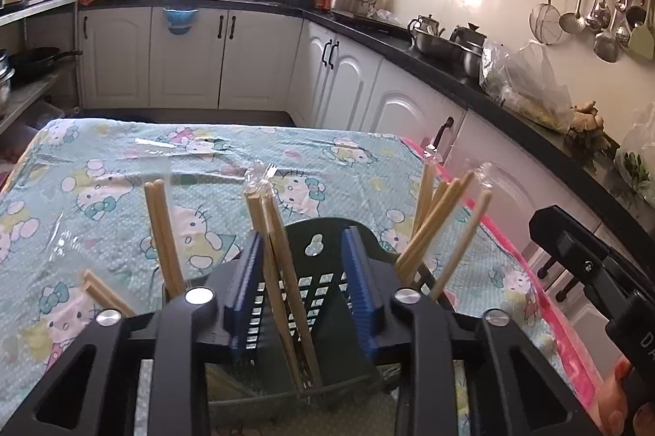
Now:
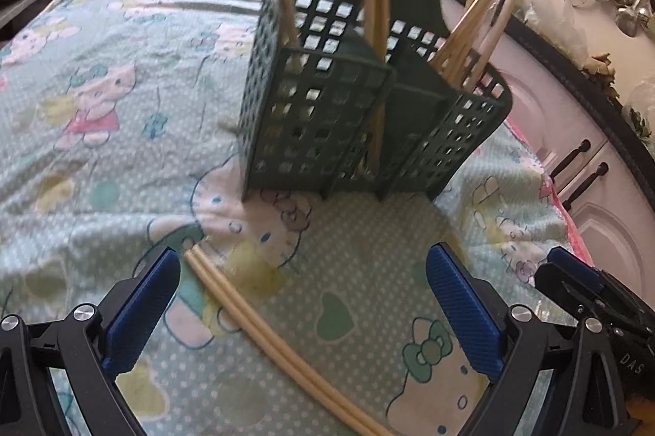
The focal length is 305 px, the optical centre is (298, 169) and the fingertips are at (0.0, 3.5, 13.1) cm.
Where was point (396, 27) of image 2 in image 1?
[324, 279]
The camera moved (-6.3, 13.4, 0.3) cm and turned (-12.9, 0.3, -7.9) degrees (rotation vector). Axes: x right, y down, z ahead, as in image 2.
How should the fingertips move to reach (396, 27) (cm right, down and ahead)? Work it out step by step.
Match in image 1: (324, 279)
Lens distortion: too large to triangulate
Depth ~ 19.8 cm
Right of the camera ~ 7.2 cm
Down from the camera ~ -10.3 cm
From the fingertips = (right, down, depth) - fingertips = (7.2, -10.3, 19.8) - (0.0, 3.5, 13.1) = (7.2, -13.8, 6.7) cm
Between the fingers? no
